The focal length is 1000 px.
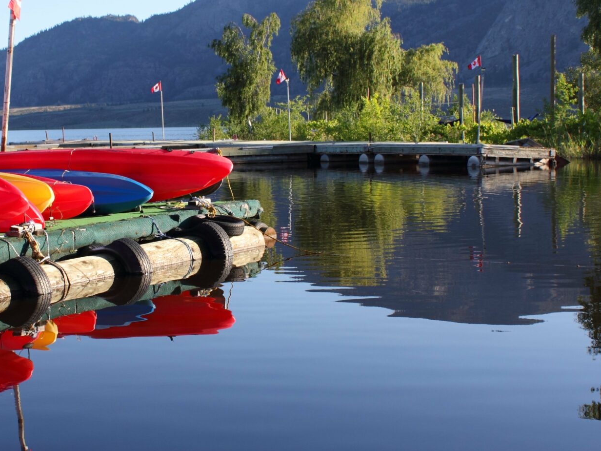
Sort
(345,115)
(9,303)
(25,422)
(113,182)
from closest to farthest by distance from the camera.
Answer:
(25,422) → (9,303) → (113,182) → (345,115)

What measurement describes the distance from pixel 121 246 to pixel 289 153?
29819 mm

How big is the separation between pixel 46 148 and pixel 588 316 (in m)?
29.5

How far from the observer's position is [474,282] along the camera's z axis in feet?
42.3

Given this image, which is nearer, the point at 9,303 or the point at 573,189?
the point at 9,303

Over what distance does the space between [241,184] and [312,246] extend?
16.3 meters

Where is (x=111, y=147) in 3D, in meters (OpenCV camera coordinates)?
(-6.93, -2.87, 36.41)

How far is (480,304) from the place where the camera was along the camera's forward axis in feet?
37.2

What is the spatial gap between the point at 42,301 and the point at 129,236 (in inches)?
140

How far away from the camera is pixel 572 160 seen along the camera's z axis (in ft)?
134

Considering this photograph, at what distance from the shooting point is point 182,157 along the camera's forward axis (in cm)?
1863

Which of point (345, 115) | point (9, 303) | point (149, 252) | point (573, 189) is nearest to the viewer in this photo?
point (9, 303)

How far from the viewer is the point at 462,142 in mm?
42157

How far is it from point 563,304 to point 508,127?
114ft

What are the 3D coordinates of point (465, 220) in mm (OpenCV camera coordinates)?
(3228, -106, 20388)

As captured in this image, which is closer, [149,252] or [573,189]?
[149,252]

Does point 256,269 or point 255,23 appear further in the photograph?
point 255,23

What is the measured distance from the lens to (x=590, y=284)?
501 inches

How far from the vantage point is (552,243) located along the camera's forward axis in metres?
16.8

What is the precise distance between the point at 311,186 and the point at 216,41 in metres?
27.5

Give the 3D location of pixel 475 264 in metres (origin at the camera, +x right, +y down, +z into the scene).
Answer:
(2.43, 0.53, 14.52)

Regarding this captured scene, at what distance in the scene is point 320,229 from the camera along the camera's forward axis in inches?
770

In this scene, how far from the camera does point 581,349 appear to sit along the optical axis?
9.16m
